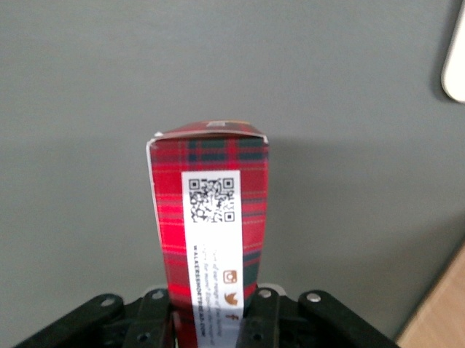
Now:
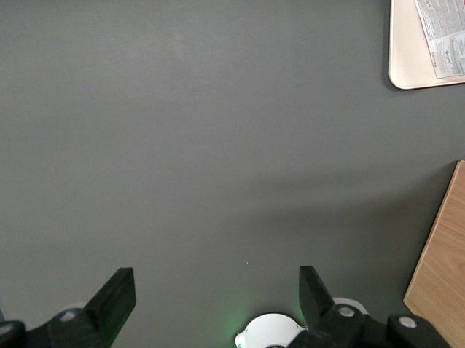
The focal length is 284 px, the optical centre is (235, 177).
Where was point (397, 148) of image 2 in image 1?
[425, 182]
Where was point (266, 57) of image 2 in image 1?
[275, 16]
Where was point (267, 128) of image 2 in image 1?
[257, 129]
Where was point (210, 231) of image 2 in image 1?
[152, 264]
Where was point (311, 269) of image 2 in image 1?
on the gripper
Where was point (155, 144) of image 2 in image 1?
[75, 128]
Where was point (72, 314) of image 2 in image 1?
on the gripper
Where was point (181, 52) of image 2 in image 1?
out of view
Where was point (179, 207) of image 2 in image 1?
[108, 228]
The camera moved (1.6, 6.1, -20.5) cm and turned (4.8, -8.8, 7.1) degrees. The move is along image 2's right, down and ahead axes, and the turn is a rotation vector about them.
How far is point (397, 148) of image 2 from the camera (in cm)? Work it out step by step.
In image 1: (425, 182)
Lens distortion: small
Without the rotation = (425, 182) rotated by (-4.8, 8.8, -7.1) degrees = (497, 178)
Disparity in x = 497 - 397 = 100 px
Pixels from centre = 497 - 235 = 262 px
Depth = (focal length * move right - pixels from centre * move ahead) / disparity = (284 * 1.6 - 262 * (-20.5)) / 100 = (454.4 - (-5371)) / 100 = 5825.4 / 100 = 58.3 cm
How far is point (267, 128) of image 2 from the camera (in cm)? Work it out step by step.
In image 1: (257, 129)
Lens distortion: small
Without the rotation = (257, 129) rotated by (-4.8, 8.8, -7.1) degrees = (296, 147)
Disparity in x = 296 - 267 = 29 px
Pixels from centre = 296 - 235 = 61 px
Depth = (focal length * move right - pixels from centre * move ahead) / disparity = (284 * 1.6 - 61 * (-20.5)) / 29 = (454.4 - (-1250.5)) / 29 = 1704.9 / 29 = 58.8 cm
